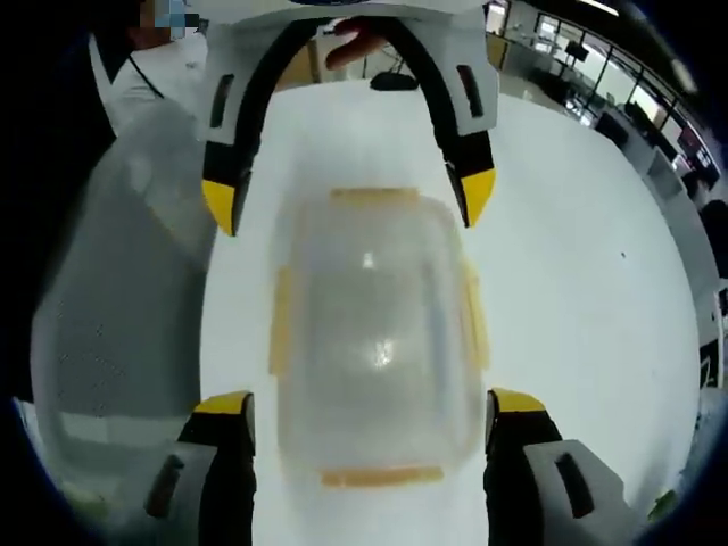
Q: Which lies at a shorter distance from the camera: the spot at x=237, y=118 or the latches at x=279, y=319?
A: the spot at x=237, y=118
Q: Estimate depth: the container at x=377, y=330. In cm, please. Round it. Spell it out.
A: twenty centimetres
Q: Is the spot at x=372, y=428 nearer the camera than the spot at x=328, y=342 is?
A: yes
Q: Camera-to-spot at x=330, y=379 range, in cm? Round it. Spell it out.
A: eighteen centimetres
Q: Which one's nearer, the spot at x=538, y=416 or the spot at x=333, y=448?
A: the spot at x=538, y=416
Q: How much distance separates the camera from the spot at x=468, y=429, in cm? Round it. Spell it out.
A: sixteen centimetres
